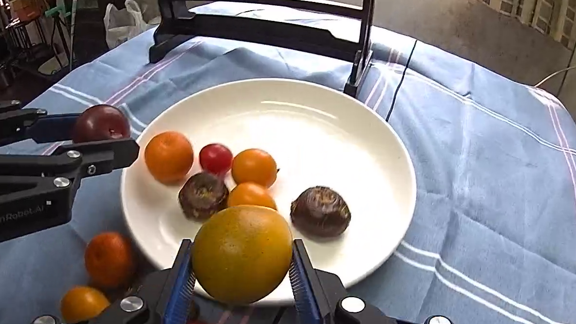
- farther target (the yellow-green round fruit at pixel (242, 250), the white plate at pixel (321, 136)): the white plate
